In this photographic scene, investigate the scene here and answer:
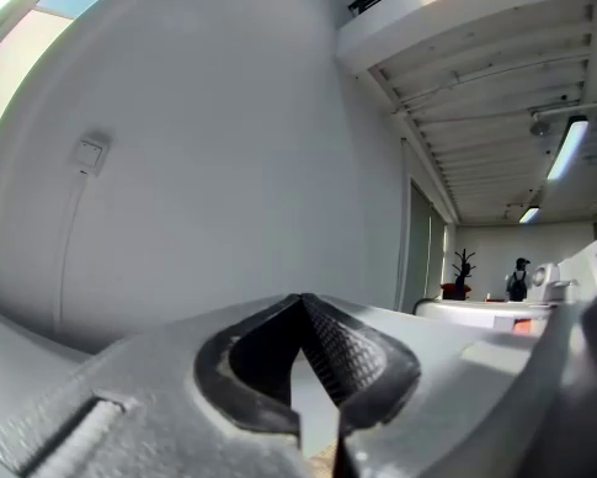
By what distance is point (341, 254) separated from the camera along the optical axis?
0.959 metres

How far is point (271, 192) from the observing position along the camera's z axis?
0.671m

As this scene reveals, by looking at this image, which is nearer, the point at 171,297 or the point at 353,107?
the point at 171,297

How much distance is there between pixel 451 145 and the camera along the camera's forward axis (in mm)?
1701

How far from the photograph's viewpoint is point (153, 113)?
1.280 feet

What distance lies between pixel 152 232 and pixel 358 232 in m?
0.975

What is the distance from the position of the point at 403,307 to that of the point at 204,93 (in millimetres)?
2675

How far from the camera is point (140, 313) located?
16.82 inches

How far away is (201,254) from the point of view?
534 millimetres

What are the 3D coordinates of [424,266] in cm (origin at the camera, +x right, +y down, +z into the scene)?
(198.6, 50.2, 265.8)

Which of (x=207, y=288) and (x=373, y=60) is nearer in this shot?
(x=207, y=288)

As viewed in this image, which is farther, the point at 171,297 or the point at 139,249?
the point at 171,297

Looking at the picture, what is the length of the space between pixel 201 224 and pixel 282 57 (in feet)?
2.813

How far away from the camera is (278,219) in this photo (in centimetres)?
70.1

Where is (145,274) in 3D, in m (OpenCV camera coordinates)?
(-0.419, 0.112, 0.437)

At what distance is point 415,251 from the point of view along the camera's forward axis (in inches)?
91.11

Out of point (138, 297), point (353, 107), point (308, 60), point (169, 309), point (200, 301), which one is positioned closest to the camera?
point (138, 297)

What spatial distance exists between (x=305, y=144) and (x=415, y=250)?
2289mm

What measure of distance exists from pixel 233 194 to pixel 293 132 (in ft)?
1.279

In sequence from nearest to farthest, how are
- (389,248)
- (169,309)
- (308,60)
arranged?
(169,309)
(308,60)
(389,248)

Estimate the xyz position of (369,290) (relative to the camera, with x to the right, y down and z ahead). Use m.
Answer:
(0.463, 0.345, 1.179)

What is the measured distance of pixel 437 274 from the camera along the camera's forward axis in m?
3.513

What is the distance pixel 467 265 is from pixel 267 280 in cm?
307.0
